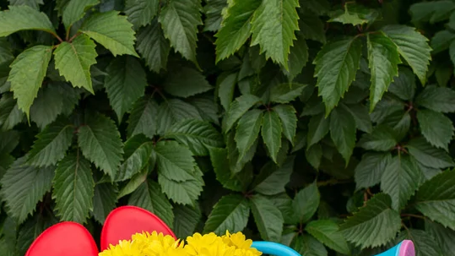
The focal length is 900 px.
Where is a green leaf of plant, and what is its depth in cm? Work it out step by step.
Location: (381, 65)
Opposite edges: (371, 111), (383, 34)
Apparent span = sqrt((383 - 371)**2 + (111 - 34)**2) = 78 px
Actual span ~ 12.5 cm
Depth = focal length * actual span / apparent span = 900 * 12.5 / 78 = 144.2 cm
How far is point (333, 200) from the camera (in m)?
1.743
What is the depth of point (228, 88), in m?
1.572
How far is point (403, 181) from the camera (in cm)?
159.0
